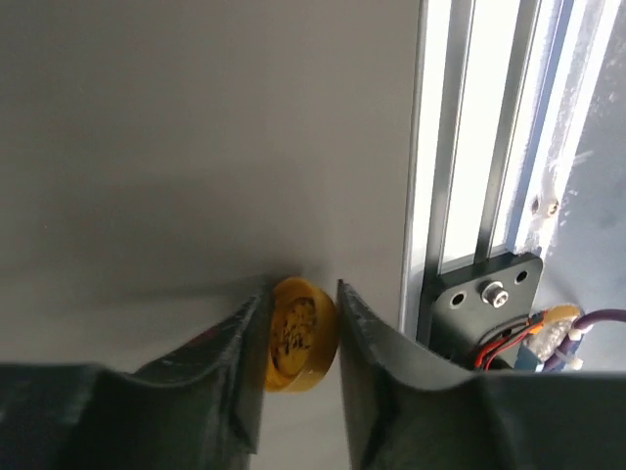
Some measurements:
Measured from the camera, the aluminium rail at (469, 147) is 15.6 cm away.
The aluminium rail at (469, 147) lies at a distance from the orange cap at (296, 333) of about 10.1 cm.
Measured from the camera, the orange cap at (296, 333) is 13.4 cm away.
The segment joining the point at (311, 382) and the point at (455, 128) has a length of 10.9 cm.
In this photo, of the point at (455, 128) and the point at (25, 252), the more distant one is the point at (455, 128).
